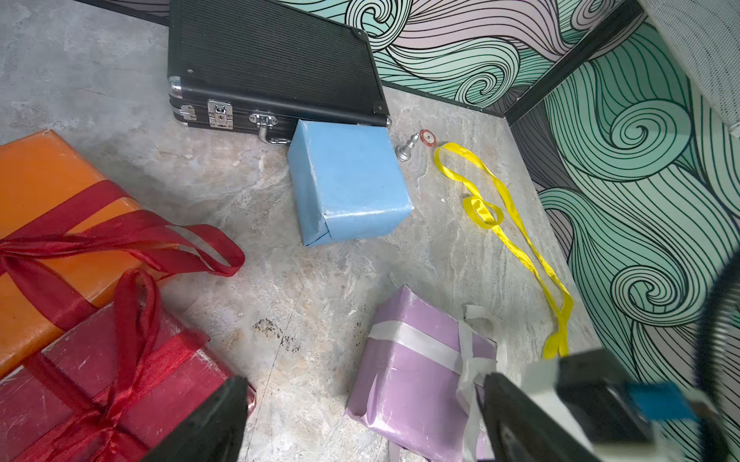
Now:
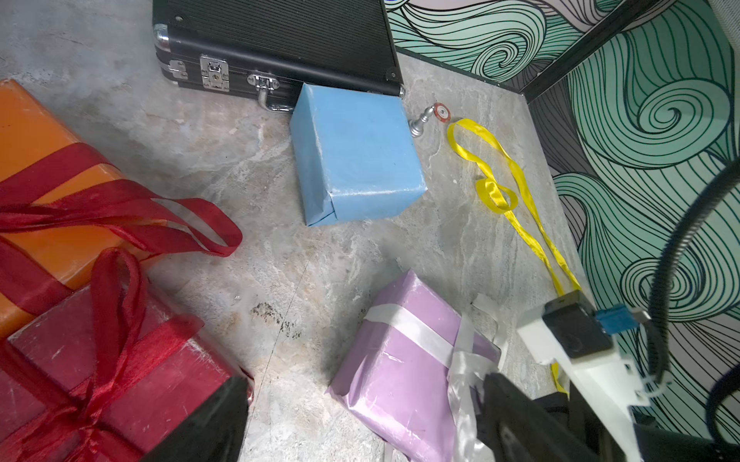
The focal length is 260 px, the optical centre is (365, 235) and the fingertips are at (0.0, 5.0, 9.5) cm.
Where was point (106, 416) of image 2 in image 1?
[124, 420]
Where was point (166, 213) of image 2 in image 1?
[178, 237]
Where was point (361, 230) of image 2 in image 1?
[355, 248]
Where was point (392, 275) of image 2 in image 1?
[387, 289]
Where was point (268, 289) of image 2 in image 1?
[268, 306]
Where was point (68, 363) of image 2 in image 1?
[92, 372]
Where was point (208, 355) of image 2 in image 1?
[215, 364]
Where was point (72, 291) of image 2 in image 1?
[97, 308]
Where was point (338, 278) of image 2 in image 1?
[334, 294]
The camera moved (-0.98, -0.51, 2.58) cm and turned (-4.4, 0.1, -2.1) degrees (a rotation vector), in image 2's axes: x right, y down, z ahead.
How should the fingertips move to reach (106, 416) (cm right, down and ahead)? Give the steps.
In image 1: (124, 420)
Lens distortion: small
Without the rotation = (124, 420) rotated by (4.4, -0.1, 2.1) degrees = (129, 383)
Shift in y = 383 - 416 = -33 px
Pixels from centre = 383 - 235 = 148 px
Depth = (focal length · move down - pixels from centre · move ahead) / shift = (260 · (-0.51) - 148 · 2.58) / (-33) = (-132.6 - 381.84) / (-33) = -514.44 / (-33) = 15.6 cm
Right of the camera ≈ -15.6 cm
Down from the camera ≈ 10.2 cm
From the fingertips = (right, down, depth) - fingertips = (-15.6, 10.2, 15.6) - (0.0, 5.0, 9.5) = (-15.6, 5.2, 6.1) cm
Would closing now pinch that exact spot? no
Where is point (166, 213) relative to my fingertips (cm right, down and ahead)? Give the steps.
In image 1: (178, 237)
Lens distortion: small
Without the rotation = (178, 237) rotated by (4.4, -0.1, 2.1) degrees = (177, 210)
Shift in x = 177 - 166 = 11 px
Pixels from centre = 177 - 365 = -188 px
Depth = (focal length · move right - pixels from centre · move ahead) / shift = (260 · (-0.98) - (-188) · 2.58) / 11 = (-254.8 - (-485.04)) / 11 = 230.24 / 11 = 20.9 cm
Right of the camera = (x - centre x) · depth / focal length = (166 - 365) · 20.9 / 260 = -16.0 cm
Down from the camera = (y - centre y) · depth / focal length = (213 - 235) · 20.9 / 260 = -1.8 cm
From the fingertips = (right, down, depth) - fingertips = (-16.0, -1.8, 20.9) - (0.0, 5.0, 9.5) = (-16.0, -6.8, 11.4) cm
Would closing now pinch that exact spot? no
